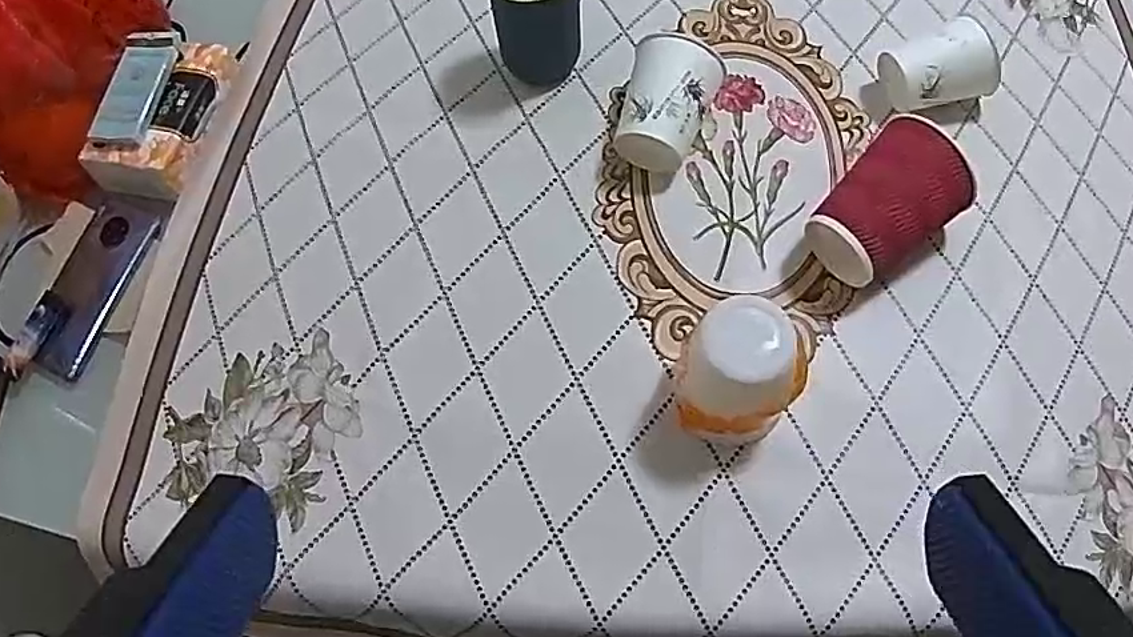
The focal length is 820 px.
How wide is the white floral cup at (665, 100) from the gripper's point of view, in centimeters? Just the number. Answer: 6.1
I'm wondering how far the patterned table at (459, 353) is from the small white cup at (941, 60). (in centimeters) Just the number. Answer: 42.4
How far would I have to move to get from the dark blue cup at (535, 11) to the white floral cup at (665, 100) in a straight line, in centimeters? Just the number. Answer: 11.6
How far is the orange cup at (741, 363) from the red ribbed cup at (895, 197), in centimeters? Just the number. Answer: 16.8
